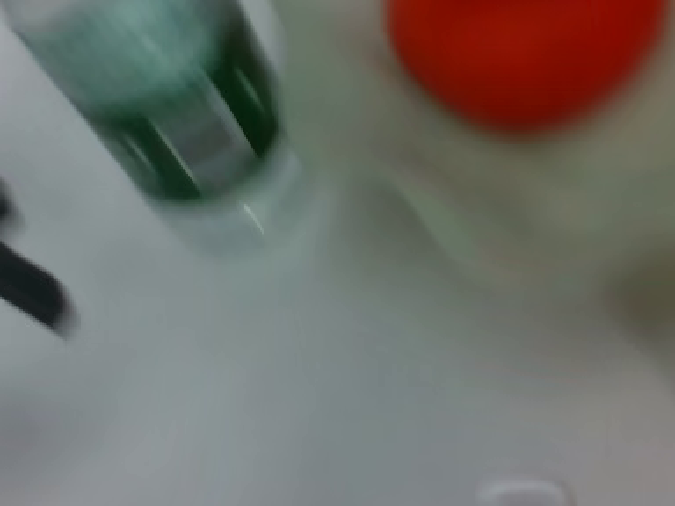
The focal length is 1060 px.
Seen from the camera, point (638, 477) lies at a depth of 294 mm.
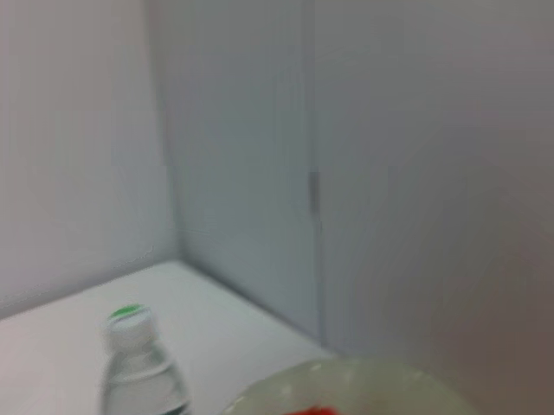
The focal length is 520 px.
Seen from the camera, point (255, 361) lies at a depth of 596 mm.
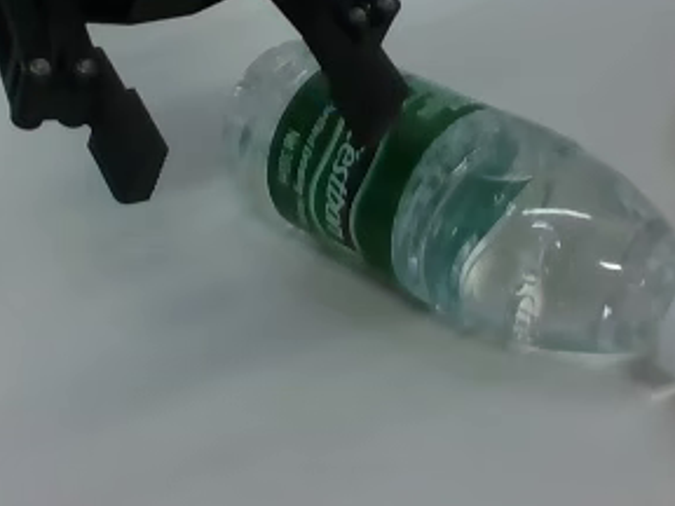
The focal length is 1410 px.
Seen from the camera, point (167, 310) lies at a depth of 448 mm.
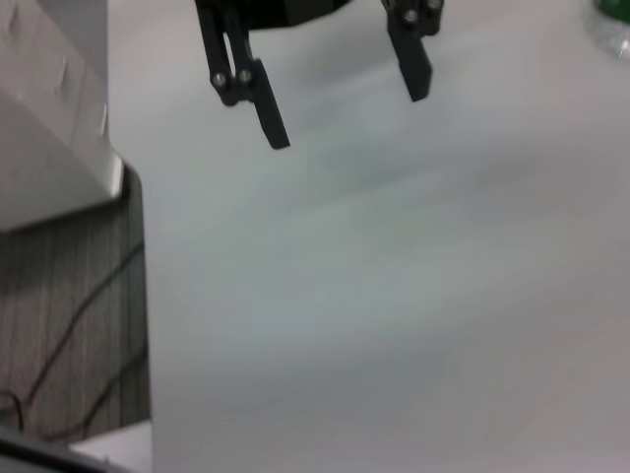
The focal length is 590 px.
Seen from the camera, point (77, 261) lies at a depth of 1479 mm.
